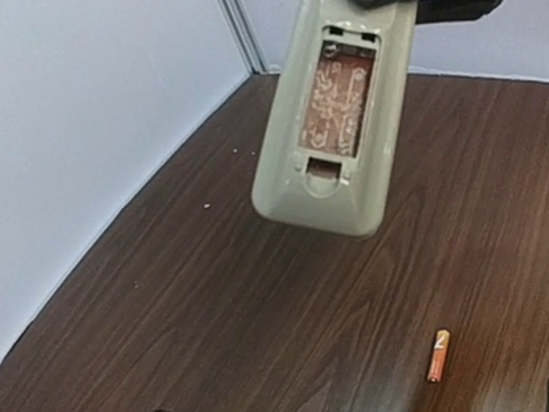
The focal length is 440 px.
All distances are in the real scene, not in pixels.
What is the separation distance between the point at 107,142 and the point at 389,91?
0.59m

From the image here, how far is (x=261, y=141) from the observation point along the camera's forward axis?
0.65m

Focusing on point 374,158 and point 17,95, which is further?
point 17,95

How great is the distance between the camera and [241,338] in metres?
0.41

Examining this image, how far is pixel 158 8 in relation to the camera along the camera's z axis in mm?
684

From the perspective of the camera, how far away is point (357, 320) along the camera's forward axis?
37.9 centimetres

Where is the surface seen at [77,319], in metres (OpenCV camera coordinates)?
(-0.257, 0.142, 0.523)

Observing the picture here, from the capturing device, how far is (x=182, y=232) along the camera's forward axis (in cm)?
56.5

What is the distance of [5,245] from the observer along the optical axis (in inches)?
21.52

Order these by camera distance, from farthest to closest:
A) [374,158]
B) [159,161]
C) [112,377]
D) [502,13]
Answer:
[159,161]
[502,13]
[112,377]
[374,158]

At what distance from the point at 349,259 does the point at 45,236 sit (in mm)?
441

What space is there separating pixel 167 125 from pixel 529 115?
567 mm

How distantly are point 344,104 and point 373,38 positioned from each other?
1.16 inches

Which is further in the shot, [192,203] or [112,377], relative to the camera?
[192,203]

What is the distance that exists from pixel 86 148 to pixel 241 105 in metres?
0.27

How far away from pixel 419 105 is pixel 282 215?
47.8 cm

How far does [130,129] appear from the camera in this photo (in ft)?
2.25

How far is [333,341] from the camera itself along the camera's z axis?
373mm

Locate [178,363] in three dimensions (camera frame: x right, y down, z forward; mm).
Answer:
(-98, 155, 417)

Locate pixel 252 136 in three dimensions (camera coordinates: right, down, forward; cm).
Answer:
(-3.5, -10.6, 67.0)

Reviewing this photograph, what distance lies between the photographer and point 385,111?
0.16 metres

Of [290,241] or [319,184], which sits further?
[290,241]

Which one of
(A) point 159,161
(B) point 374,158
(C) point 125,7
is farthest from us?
(A) point 159,161
